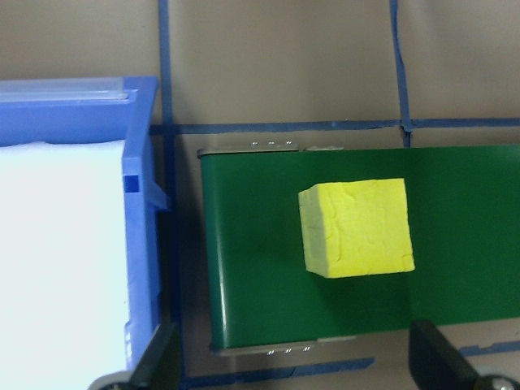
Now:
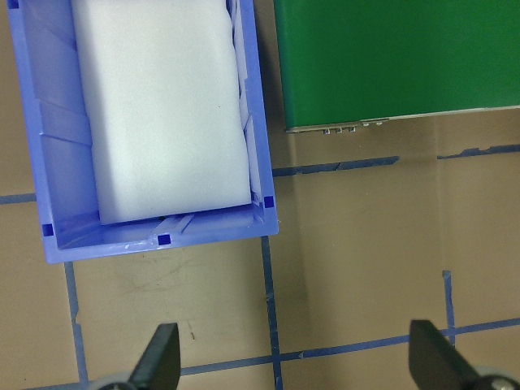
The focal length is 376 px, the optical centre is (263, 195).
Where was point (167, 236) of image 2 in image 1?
out of view
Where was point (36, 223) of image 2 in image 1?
out of view
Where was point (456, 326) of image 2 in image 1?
out of view
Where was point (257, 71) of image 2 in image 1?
[147, 314]
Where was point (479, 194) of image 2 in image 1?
out of view
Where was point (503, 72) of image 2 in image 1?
[508, 273]
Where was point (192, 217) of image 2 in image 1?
out of view
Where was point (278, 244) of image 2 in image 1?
out of view
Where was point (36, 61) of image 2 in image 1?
out of view
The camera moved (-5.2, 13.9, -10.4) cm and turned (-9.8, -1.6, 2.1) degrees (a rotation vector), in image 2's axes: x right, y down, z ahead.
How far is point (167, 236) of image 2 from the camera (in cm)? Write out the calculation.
Match in image 1: out of view, so can't triangulate
Depth: about 32.9 cm
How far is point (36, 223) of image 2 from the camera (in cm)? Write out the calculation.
Match in image 1: out of view, so can't triangulate
Depth: about 45.4 cm
